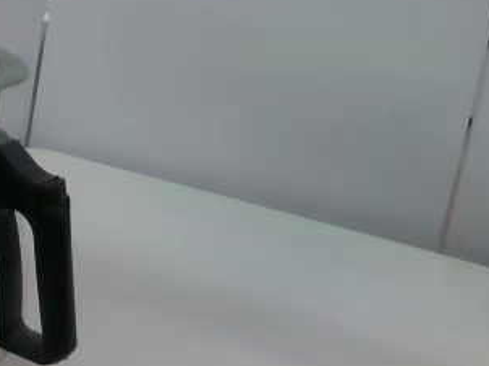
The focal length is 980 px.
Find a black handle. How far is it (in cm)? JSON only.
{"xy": [18, 185], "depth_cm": 47.0}
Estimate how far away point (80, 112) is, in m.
0.902
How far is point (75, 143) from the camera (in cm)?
90.6
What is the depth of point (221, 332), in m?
0.602
